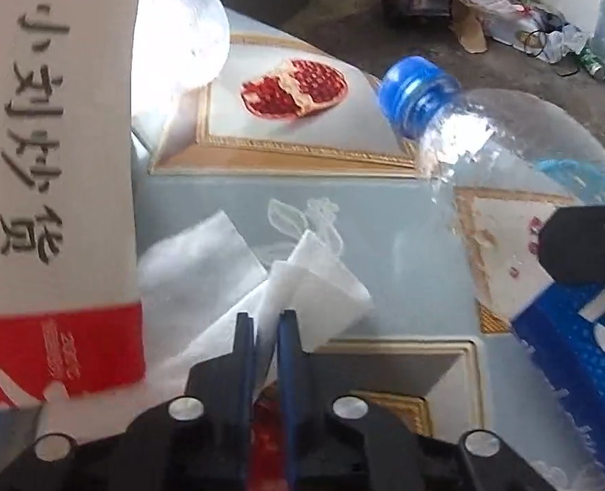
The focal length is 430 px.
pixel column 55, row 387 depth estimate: 4 inches
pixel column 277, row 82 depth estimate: 8 inches
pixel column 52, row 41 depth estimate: 4 inches
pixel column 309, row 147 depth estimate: 7 inches
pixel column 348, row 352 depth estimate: 5 inches
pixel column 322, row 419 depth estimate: 3 inches
